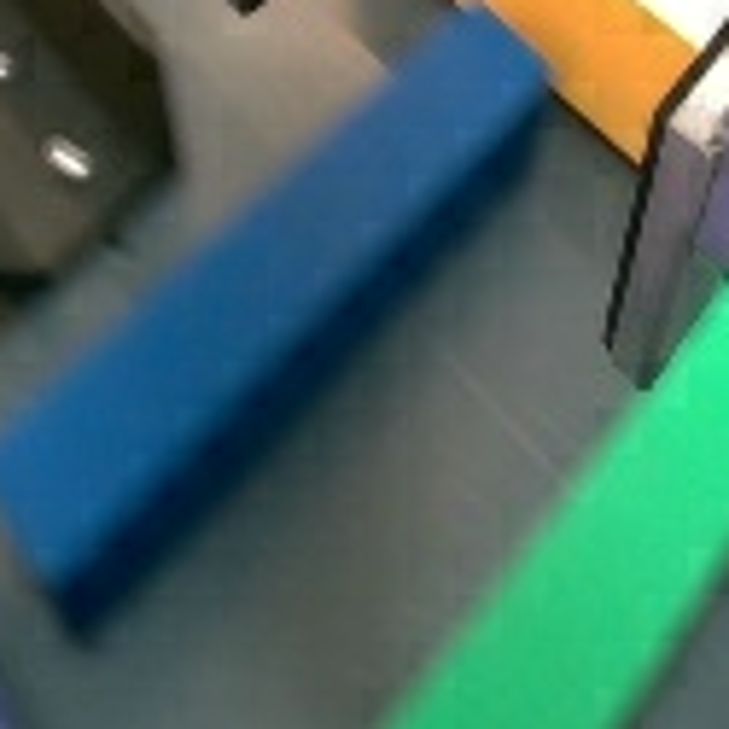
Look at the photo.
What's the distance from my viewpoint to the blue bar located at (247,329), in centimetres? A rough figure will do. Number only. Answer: 26
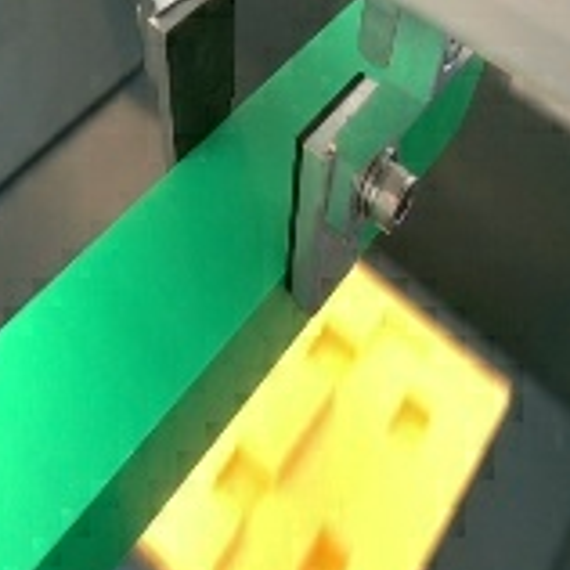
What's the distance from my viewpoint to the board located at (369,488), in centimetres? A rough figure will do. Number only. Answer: 37
